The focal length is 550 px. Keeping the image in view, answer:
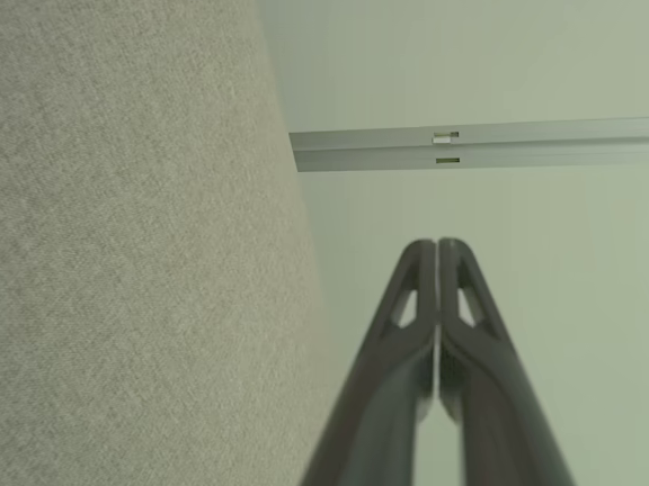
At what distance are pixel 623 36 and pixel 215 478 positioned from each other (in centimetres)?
57.4

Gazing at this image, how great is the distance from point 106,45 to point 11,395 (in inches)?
5.13

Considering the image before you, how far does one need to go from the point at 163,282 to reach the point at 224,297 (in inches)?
2.32

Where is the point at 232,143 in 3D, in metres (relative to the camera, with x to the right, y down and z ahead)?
(-0.052, -0.058, 0.334)

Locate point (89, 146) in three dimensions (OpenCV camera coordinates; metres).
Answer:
(-0.085, -0.035, 0.217)

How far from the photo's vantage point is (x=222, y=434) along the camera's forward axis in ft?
1.022

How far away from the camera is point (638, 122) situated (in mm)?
592

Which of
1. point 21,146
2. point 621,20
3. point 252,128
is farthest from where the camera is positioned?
point 621,20

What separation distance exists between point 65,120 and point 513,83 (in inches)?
21.14

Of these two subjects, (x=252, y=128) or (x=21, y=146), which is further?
(x=252, y=128)

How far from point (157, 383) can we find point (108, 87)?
12.5cm

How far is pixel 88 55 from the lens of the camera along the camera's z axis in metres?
0.218

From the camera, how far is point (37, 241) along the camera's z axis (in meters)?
0.195

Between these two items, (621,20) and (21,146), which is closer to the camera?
(21,146)

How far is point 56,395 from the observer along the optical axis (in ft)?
0.662

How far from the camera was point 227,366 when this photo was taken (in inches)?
12.49

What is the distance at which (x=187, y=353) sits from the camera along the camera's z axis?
0.278 metres

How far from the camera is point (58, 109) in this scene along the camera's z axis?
0.664 ft

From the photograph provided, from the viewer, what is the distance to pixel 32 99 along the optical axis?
0.192 metres

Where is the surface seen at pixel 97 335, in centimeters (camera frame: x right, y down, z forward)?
(-8.2, 3.4, 22.1)

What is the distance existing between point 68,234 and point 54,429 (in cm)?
6.6

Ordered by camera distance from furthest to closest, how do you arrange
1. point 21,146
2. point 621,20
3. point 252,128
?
point 621,20, point 252,128, point 21,146

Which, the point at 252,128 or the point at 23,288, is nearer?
the point at 23,288
